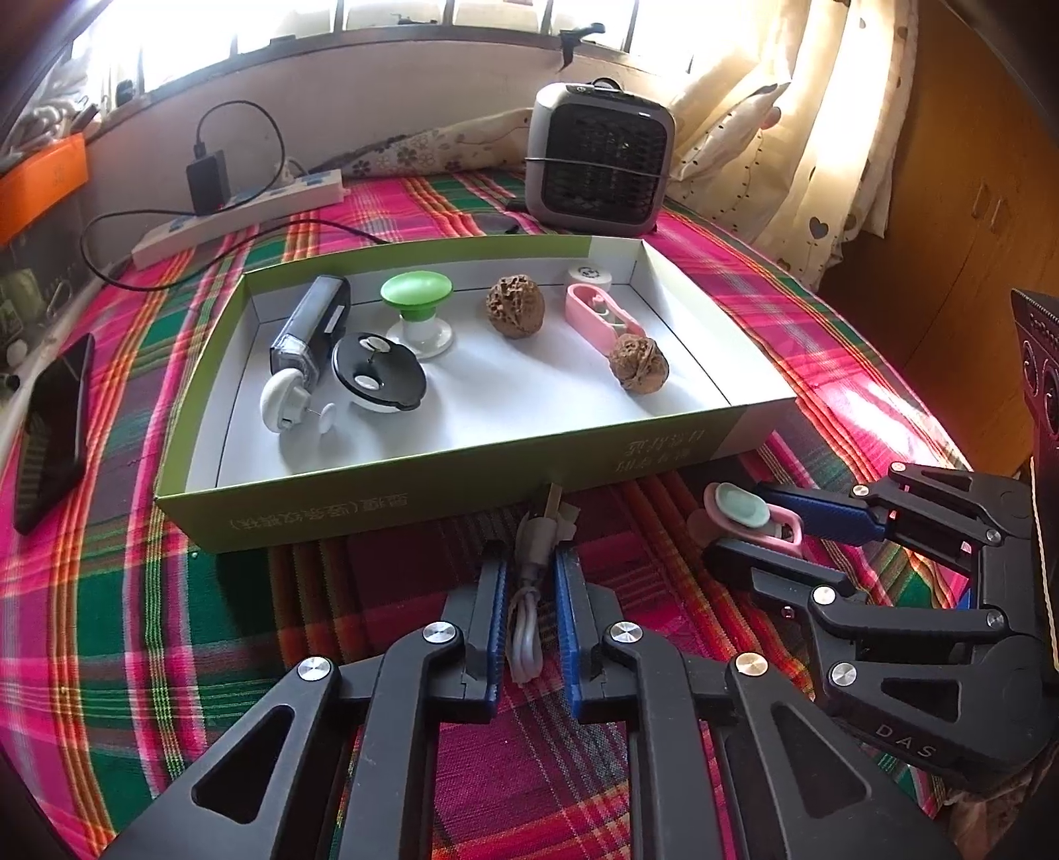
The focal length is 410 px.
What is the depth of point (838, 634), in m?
0.08
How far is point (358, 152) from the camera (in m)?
0.38
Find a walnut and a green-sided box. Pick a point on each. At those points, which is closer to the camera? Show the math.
Walnut: pixel (639, 363), depth ≈ 16.6 cm
Green-sided box: pixel (411, 510), depth ≈ 12.3 cm
Compare the depths: 12.3 < 16.6
Closer to the camera: green-sided box
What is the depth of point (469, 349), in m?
0.19
